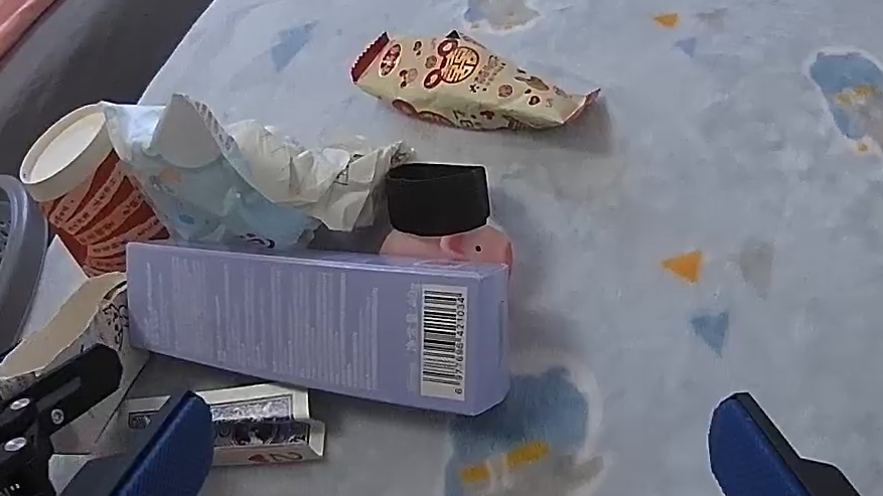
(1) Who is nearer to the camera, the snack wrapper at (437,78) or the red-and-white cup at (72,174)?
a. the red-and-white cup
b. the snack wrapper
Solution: a
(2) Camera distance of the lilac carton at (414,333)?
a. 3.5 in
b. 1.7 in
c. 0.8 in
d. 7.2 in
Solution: d
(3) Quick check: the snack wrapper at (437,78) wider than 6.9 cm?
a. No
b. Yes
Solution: a
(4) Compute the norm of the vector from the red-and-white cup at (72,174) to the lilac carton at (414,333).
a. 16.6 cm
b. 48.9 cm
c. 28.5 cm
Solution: a
